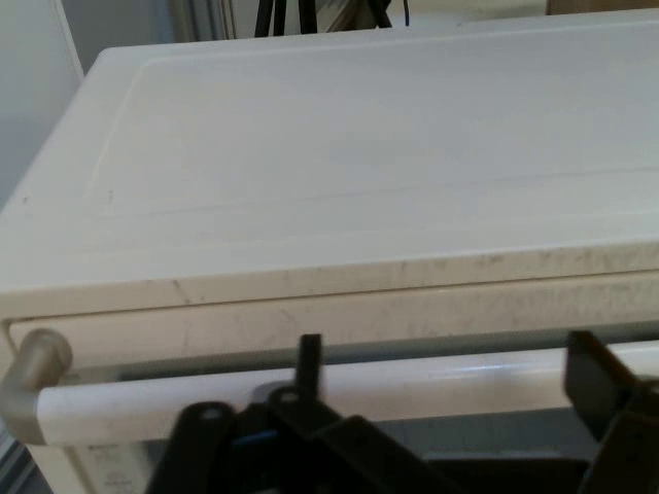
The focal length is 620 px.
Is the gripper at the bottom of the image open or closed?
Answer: The gripper is open, as its two fingers are spread well apart.
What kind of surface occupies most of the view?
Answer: A flat, white top surface.
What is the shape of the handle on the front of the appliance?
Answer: The handle is a long, straight, rounded bar.
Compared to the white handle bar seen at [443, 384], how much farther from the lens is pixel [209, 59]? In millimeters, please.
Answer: 243
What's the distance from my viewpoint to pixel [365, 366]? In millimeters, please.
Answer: 245
